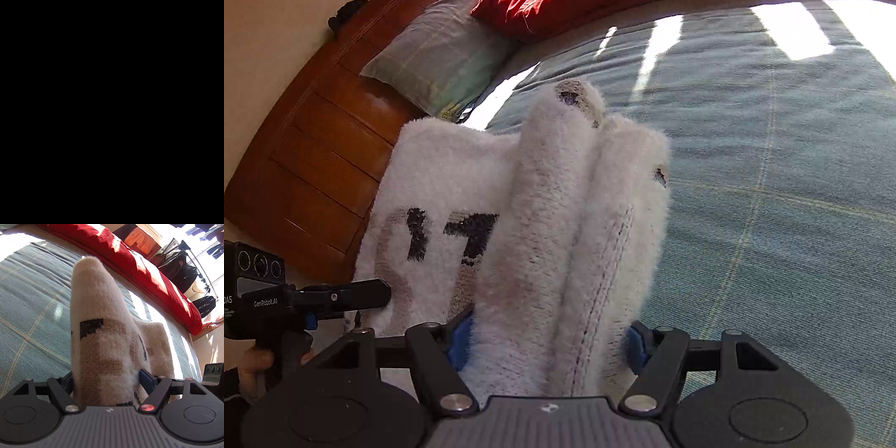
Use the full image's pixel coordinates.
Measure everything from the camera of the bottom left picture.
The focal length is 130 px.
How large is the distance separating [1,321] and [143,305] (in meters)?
0.66

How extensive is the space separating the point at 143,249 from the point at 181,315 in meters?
1.10

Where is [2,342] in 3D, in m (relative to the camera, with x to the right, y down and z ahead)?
(-0.201, 0.009, 0.175)

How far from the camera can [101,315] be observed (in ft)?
0.40

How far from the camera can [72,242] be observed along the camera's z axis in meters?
0.56

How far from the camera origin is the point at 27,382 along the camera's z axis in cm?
8.0

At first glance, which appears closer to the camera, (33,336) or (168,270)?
(33,336)

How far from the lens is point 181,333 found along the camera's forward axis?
3.154 feet

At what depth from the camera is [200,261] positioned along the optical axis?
188.5cm

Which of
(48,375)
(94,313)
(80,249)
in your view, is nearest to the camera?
(94,313)

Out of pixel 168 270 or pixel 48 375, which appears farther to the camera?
pixel 168 270

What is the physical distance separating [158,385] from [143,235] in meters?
1.85

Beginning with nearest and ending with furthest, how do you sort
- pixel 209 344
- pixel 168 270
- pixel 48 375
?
pixel 48 375, pixel 168 270, pixel 209 344

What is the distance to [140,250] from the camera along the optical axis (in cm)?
143.8

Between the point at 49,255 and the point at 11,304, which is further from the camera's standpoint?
the point at 49,255

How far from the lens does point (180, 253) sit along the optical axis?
125.6 cm

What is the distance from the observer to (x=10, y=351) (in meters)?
0.18

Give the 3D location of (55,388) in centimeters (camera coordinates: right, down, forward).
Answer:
(-3.9, 3.6, 7.8)

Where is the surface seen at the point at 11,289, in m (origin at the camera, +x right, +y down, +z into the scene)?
(-0.247, -0.118, 0.232)

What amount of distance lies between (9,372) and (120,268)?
74.6cm

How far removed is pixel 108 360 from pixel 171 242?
234.9 centimetres

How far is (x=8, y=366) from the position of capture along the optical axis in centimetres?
16.5

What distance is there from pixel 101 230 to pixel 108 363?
3.109ft
